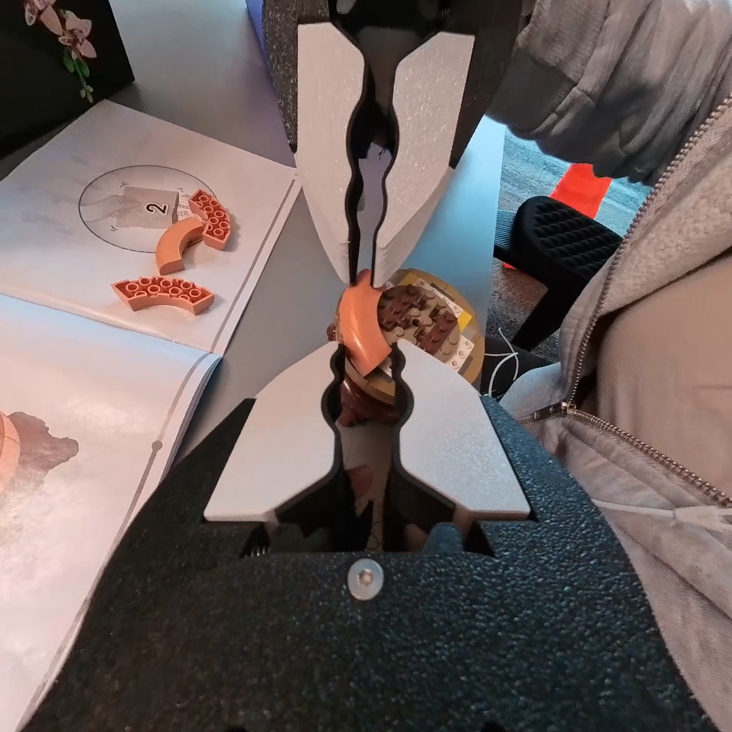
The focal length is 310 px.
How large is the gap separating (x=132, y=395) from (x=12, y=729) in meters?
0.131

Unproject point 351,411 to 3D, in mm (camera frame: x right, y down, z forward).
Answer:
(-9, 27, 185)

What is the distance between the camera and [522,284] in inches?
52.17

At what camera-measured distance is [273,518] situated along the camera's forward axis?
0.207ft

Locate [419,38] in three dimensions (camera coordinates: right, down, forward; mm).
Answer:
(21, -130, 121)

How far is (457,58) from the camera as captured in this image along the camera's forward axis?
0.359ft

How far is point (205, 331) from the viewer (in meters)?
0.198

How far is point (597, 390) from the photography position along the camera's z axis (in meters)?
0.197

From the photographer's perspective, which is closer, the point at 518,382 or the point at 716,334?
the point at 716,334

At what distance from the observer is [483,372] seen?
347 mm

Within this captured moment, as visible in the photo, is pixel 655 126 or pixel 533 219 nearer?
pixel 655 126

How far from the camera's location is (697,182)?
0.141 m

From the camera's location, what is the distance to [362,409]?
0.176 m

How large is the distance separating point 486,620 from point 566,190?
1.427 meters

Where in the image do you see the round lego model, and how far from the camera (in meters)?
(429, 329), 0.159 meters

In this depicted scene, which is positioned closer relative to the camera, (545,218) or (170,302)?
(170,302)

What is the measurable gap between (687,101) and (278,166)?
11.77 inches

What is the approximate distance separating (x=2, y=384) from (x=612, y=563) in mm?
249
